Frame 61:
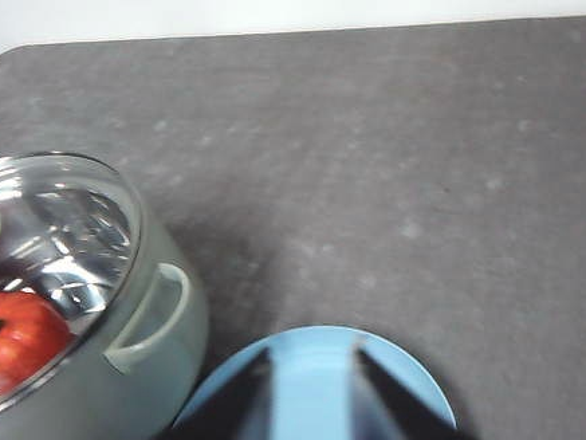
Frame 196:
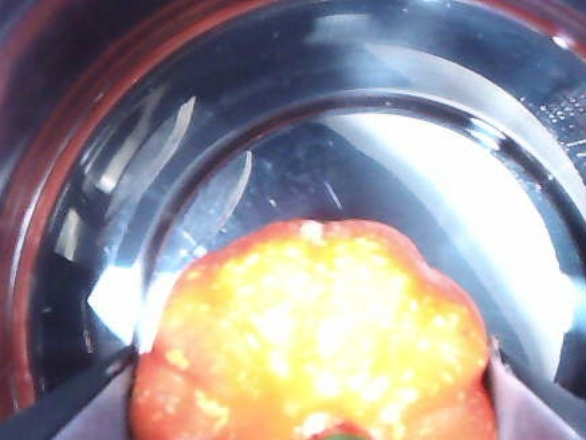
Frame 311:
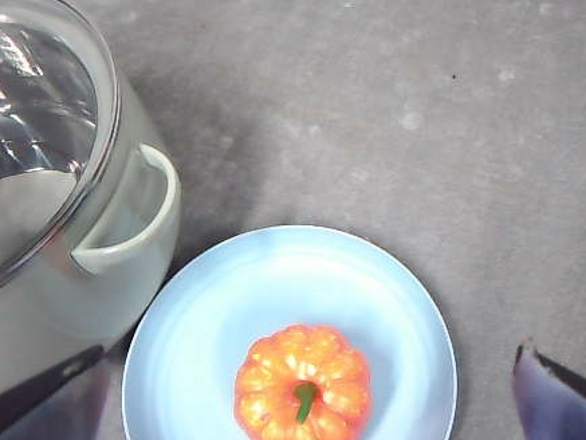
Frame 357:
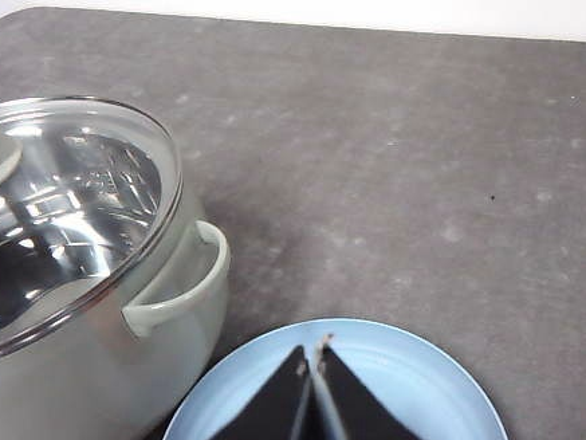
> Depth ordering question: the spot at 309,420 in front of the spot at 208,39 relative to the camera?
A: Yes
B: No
A
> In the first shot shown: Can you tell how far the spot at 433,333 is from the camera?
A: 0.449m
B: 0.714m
A
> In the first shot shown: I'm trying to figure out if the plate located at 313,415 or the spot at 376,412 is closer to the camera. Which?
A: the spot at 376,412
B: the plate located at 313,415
A
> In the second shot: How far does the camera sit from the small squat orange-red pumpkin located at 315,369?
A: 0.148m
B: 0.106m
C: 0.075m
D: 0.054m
B
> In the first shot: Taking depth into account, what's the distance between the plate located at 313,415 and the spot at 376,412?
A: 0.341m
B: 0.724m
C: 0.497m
A
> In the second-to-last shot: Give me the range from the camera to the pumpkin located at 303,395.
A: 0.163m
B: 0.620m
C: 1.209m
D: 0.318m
D
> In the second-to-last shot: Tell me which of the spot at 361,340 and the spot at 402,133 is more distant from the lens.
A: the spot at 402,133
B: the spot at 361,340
A
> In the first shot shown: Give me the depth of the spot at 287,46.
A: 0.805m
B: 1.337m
A
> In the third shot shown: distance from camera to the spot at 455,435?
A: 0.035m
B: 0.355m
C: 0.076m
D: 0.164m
B
